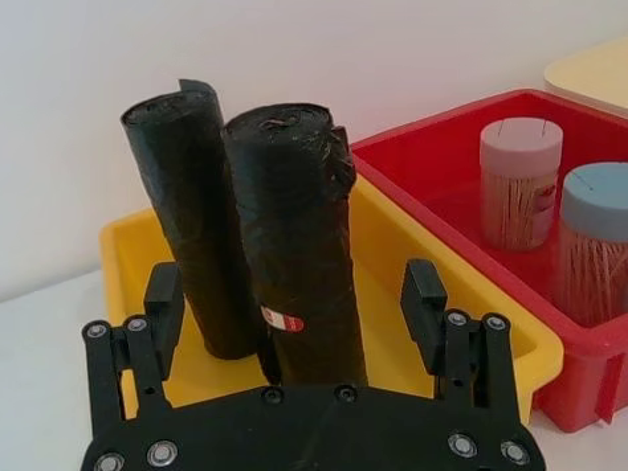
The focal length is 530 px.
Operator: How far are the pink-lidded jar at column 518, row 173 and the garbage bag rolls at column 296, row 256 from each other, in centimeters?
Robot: Estimated: 19 cm.
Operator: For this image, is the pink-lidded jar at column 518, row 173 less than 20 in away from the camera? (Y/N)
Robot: Y
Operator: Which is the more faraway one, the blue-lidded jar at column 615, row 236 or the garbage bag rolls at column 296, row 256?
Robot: The blue-lidded jar, it's more distant.
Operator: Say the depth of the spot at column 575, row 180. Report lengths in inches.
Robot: 11 in from the camera.
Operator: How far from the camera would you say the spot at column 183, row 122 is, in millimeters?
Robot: 241 mm or so.
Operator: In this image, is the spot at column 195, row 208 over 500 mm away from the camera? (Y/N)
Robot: N
